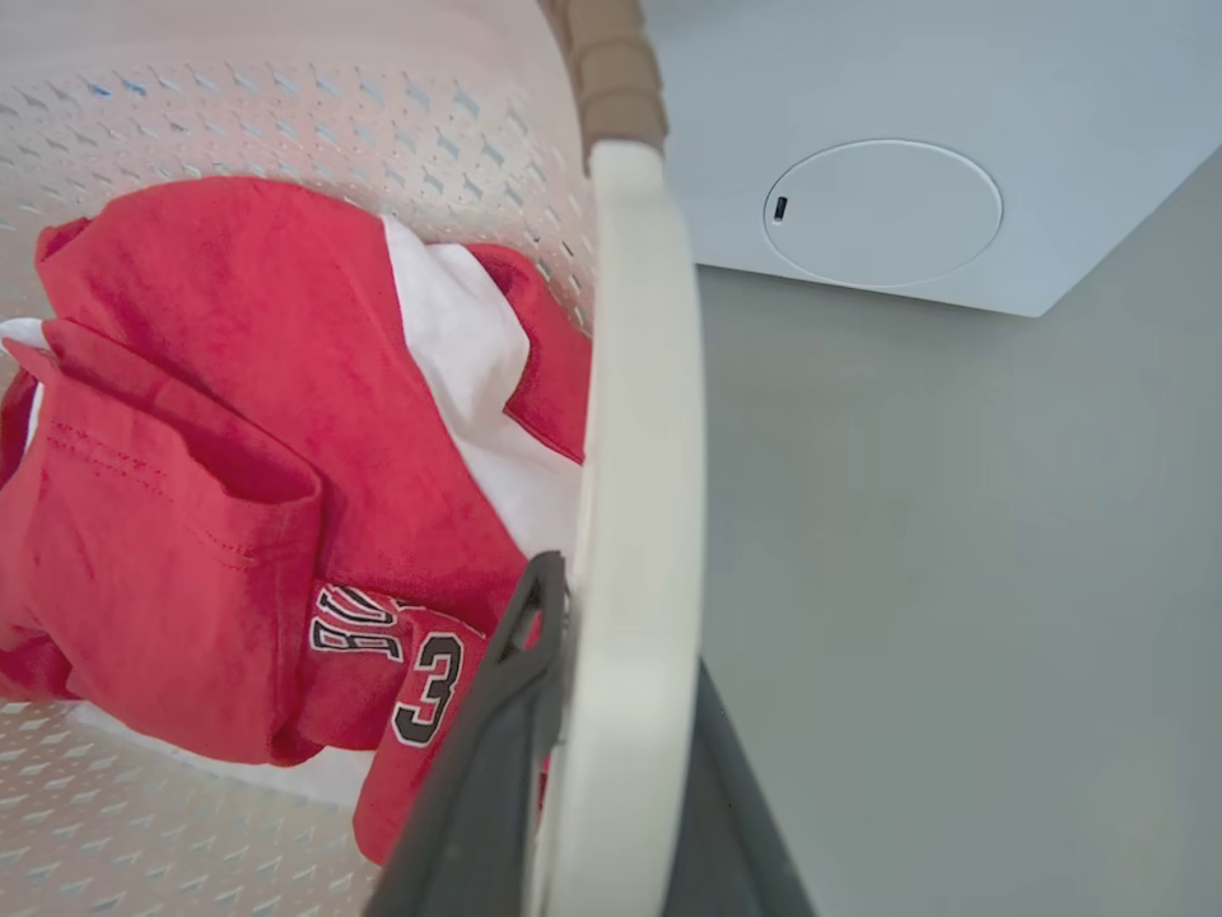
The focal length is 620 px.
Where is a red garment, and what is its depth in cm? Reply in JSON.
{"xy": [248, 562], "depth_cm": 15.6}
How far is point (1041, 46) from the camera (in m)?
0.20
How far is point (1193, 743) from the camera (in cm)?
30.2
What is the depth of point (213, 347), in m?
0.17
